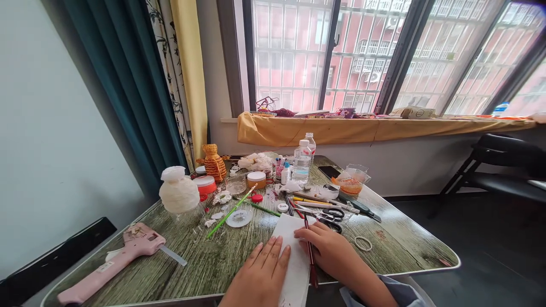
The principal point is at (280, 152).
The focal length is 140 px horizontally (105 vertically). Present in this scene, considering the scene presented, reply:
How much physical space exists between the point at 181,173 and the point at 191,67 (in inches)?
19.30

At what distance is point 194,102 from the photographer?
0.52 meters

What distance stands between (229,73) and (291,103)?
2.764 feet

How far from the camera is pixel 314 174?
0.59 meters

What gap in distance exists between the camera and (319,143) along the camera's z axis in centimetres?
80.2

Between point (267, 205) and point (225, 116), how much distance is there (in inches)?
23.50

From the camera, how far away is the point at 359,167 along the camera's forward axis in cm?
45.2

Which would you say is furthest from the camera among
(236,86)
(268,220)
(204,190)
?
(236,86)

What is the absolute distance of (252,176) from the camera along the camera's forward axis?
46.4 centimetres

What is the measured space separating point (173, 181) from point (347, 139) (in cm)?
81.7

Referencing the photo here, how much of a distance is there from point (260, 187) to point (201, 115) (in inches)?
18.93

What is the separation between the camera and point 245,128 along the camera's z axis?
0.62m

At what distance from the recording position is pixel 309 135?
0.58 metres

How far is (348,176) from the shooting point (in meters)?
0.43

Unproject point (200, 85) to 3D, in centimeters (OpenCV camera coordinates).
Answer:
(-32.4, -36.0, 54.8)

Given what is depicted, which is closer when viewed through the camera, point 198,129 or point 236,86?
point 198,129

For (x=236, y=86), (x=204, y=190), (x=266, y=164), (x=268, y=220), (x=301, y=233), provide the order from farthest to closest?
(x=236, y=86), (x=266, y=164), (x=204, y=190), (x=268, y=220), (x=301, y=233)

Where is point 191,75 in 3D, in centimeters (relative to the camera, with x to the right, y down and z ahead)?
(-31.2, -35.7, 47.6)

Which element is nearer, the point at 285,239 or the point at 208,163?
the point at 285,239

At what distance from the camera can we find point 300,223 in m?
0.32

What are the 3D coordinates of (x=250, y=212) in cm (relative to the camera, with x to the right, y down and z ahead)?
(-8.1, 20.9, 36.1)

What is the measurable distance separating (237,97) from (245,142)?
11.38 inches

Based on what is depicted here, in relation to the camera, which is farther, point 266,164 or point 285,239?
point 266,164
